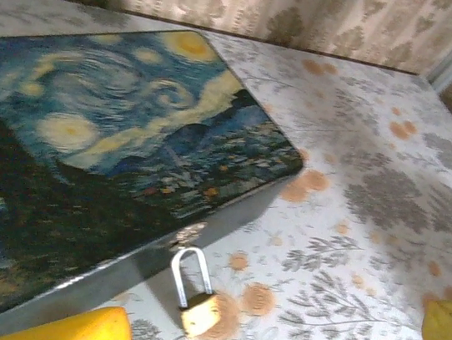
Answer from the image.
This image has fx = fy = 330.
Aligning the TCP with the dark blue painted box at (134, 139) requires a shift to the left.
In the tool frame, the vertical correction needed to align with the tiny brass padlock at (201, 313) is 11.0 cm down.
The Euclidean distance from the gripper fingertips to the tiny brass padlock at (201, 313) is 16.5 cm.
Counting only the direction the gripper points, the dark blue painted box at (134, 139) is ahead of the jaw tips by 14.6 cm.
